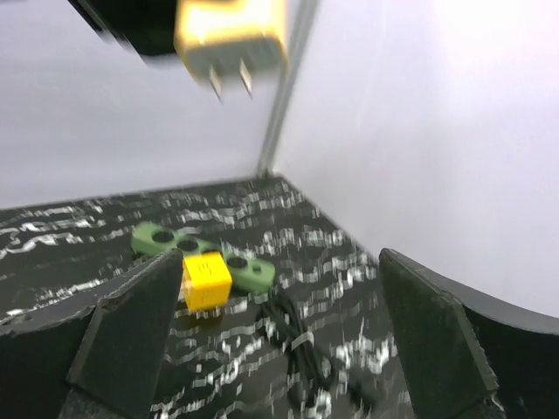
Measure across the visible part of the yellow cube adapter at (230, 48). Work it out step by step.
True size ≈ 4.4 cm
Edge pixels: (175, 48), (286, 48)
Size in the image = 286 - 175 = 111 px
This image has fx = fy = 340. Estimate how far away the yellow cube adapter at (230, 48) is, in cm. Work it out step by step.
Depth = focal length * true size / size in the image = 340 * 4.4 / 111 = 13.5 cm
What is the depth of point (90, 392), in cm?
8.0
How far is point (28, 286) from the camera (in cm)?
47.3
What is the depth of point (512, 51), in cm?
48.6
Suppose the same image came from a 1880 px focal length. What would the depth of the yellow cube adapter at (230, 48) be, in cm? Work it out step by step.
Depth = focal length * true size / size in the image = 1880 * 4.4 / 111 = 74.5 cm
